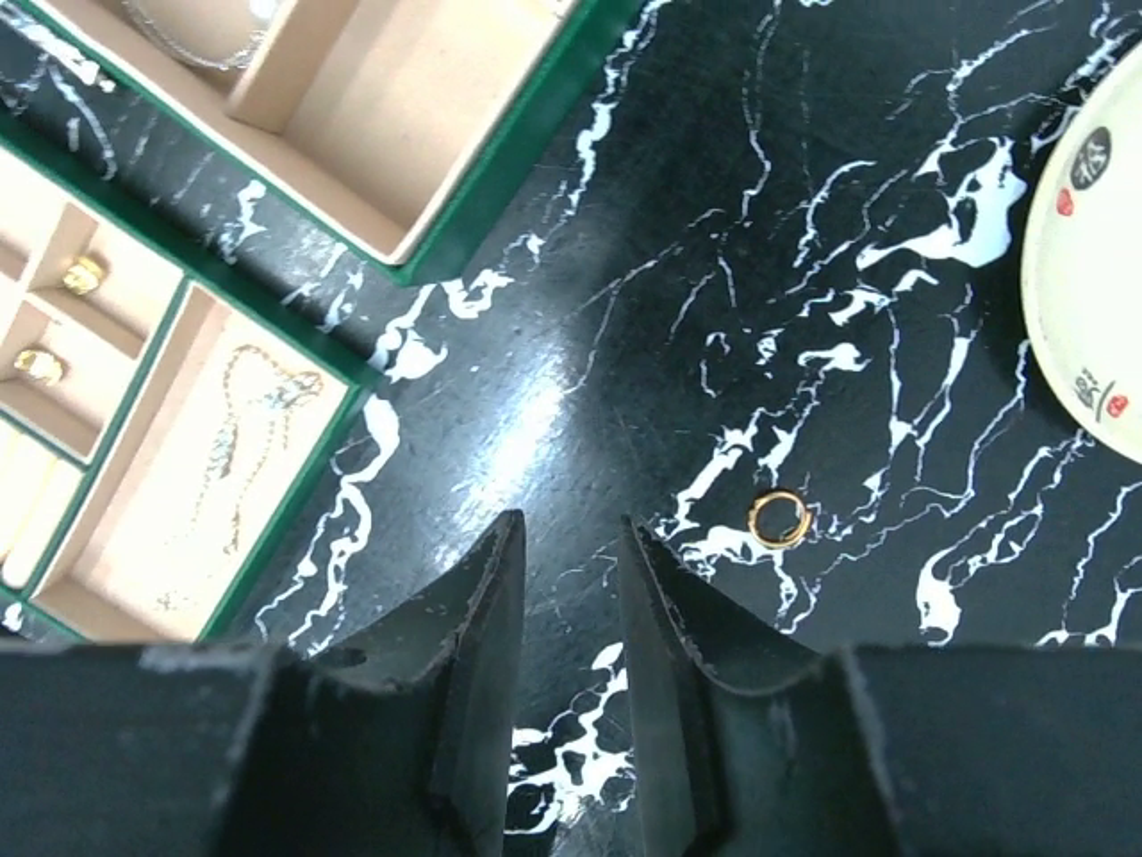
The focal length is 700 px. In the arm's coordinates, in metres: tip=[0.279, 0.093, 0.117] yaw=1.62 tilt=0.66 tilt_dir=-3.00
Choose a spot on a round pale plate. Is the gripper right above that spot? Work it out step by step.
Round pale plate: at (1084, 227)
Going straight down, the gripper lands at: (594, 424)
Gap right in the picture ≈ 0.158 m
Gap up in the picture ≈ 0.067 m
Picture right, in the arm's axes = (cos(yaw), sin(yaw)) = (cos(1.62), sin(1.62)) = (-0.049, 0.999)
Picture up, in the arm's axes = (-sin(yaw), cos(yaw)) = (-0.999, -0.049)
Move = gap right · picture right + gap up · picture up = 0.158 · (-0.049, 0.999) + 0.067 · (-0.999, -0.049) = (-0.075, 0.155) m
Target = tip + move = (0.279, 0.093) + (-0.075, 0.155) = (0.204, 0.248) m
Length of the move = √((-0.075)² + 0.155²) = 0.172 m
Lined up (within 0.02 m)? 0.172 ≥ 0.02, so no
